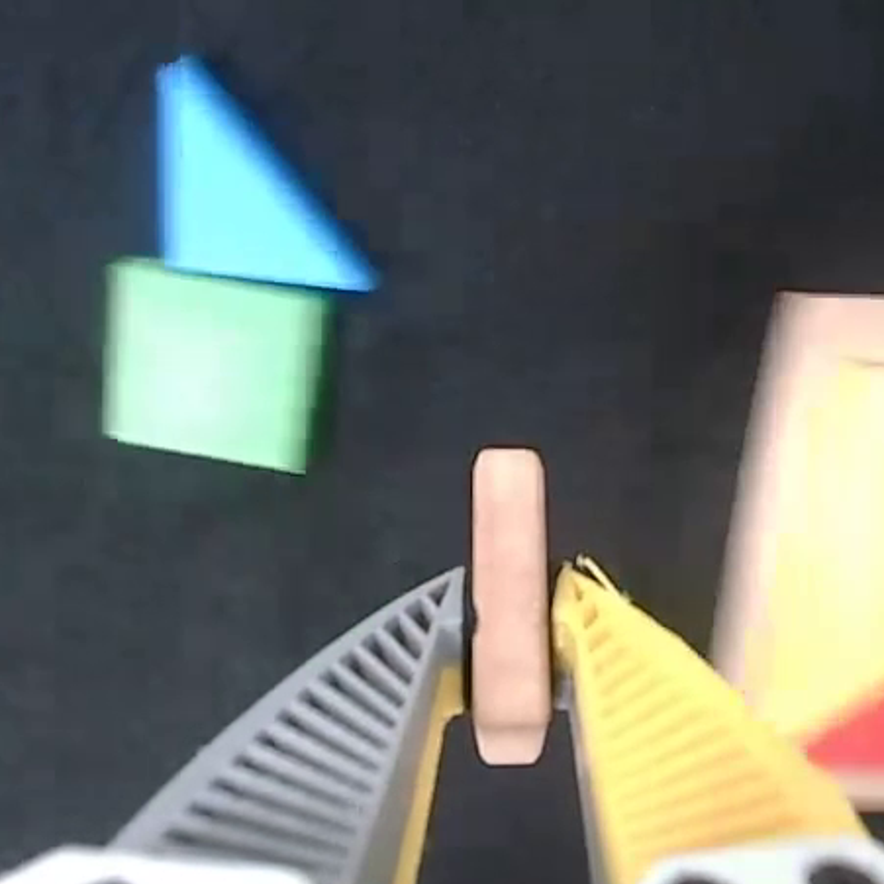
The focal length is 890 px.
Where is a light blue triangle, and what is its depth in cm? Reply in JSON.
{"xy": [244, 187], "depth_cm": 15.7}
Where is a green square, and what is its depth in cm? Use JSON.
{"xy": [218, 363], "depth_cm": 16.8}
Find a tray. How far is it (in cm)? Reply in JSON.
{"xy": [763, 491], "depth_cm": 18.3}
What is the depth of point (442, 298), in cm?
17.2
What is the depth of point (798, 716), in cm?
20.5
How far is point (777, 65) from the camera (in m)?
0.15
